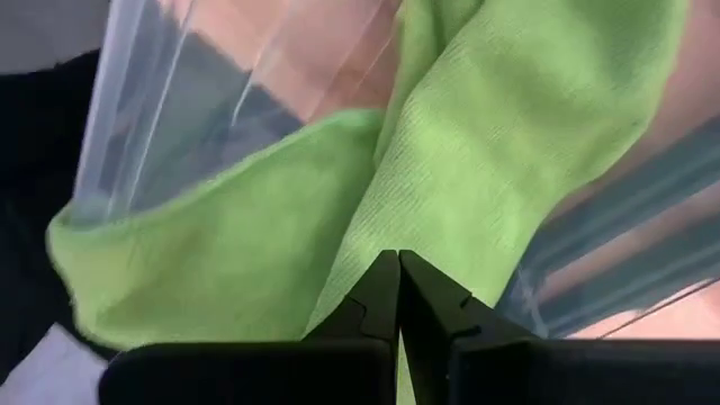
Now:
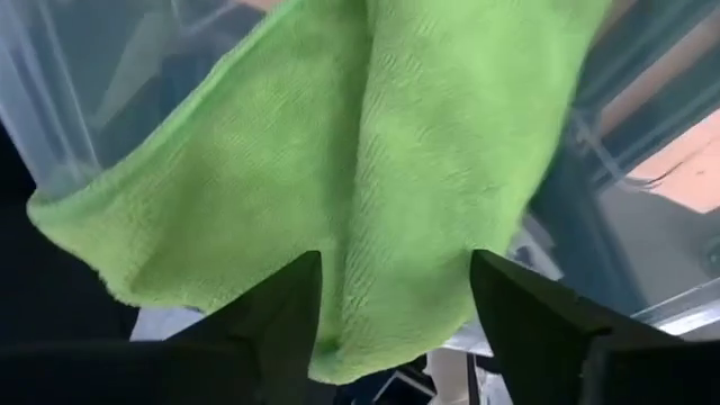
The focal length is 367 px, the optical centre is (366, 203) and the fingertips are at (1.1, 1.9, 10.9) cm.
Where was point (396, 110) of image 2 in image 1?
[374, 235]
